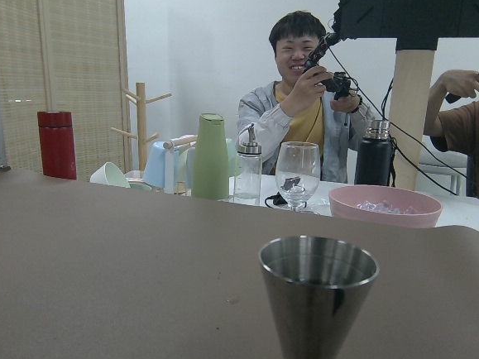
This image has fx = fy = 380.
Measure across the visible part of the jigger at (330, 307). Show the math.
True size ≈ 3.7 cm
Edges: (273, 321), (364, 300)
Size in the image = sqrt((364 - 273)^2 + (321 - 300)^2) = 93 px
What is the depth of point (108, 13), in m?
1.74
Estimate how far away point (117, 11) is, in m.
1.77
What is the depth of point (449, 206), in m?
1.02
